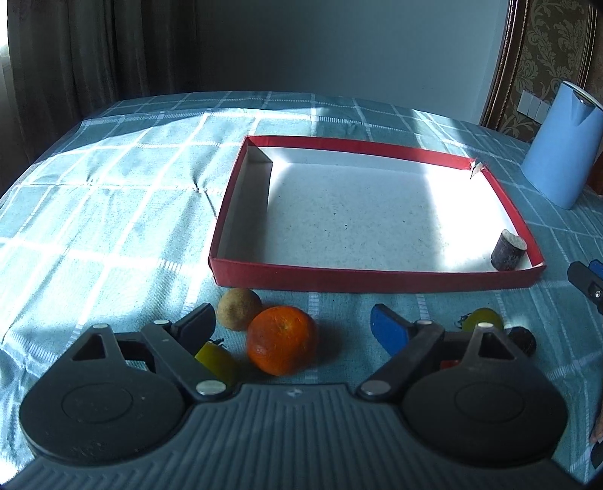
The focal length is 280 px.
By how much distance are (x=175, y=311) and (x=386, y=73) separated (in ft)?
3.615

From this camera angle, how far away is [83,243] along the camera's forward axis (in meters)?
0.221

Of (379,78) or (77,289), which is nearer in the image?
(77,289)

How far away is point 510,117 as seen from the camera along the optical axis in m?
0.724

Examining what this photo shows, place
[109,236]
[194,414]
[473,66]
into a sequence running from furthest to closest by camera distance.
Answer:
[473,66] > [109,236] > [194,414]

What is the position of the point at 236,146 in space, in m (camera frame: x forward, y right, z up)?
(0.351, -0.076, 0.122)

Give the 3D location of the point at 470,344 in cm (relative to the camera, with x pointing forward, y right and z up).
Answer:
(7.5, 5.8, -3.4)

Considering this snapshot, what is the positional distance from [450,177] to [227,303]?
12.69 inches

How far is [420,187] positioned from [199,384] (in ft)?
1.061

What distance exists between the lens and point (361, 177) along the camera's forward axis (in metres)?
0.316

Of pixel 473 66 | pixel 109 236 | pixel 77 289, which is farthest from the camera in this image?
pixel 473 66

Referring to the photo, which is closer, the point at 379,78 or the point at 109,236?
the point at 109,236

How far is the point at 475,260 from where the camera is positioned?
0.241 m

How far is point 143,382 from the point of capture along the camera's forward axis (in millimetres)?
56

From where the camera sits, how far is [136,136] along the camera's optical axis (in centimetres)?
37.6

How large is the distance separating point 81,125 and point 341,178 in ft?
1.744

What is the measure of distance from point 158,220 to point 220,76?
3.670ft

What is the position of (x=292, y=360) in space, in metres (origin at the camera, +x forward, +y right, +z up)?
(0.148, -0.001, -0.068)

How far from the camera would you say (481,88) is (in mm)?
775

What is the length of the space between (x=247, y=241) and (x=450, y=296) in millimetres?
183

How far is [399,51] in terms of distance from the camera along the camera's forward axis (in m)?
0.835

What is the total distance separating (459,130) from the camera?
50.3 centimetres

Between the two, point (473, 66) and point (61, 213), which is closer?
point (61, 213)
